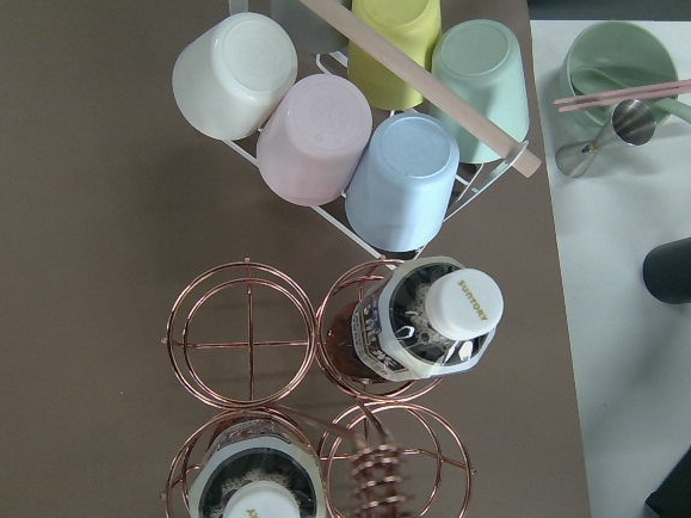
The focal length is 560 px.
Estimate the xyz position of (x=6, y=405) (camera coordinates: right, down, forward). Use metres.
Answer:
(-0.272, 0.118, 0.442)

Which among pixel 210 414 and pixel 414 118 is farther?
pixel 210 414

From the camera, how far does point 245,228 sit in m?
0.490

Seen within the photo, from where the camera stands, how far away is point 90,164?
1.582 feet

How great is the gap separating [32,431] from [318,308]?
0.820 feet

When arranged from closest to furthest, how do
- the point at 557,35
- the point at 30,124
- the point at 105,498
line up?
1. the point at 105,498
2. the point at 30,124
3. the point at 557,35

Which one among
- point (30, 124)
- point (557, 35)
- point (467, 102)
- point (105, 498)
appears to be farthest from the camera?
point (557, 35)

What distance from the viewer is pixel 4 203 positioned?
468 millimetres

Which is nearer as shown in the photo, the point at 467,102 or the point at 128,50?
the point at 467,102

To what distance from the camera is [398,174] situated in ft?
1.125

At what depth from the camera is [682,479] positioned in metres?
0.577

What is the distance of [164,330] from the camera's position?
46.7cm

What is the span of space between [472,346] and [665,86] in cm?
48.8

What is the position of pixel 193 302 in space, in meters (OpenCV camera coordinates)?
(-0.129, 0.037, 0.474)

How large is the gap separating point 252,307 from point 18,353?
191 mm

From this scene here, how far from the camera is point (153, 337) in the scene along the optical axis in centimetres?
46.5

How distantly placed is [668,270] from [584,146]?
0.163 metres

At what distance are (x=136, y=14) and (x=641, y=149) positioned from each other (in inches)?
22.38

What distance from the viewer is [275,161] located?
381 millimetres

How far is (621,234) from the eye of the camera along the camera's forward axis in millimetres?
640

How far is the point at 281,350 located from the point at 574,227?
1.221 feet

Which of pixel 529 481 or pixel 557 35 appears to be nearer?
pixel 529 481

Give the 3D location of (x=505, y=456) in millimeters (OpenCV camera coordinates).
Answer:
(141, 174, 484)
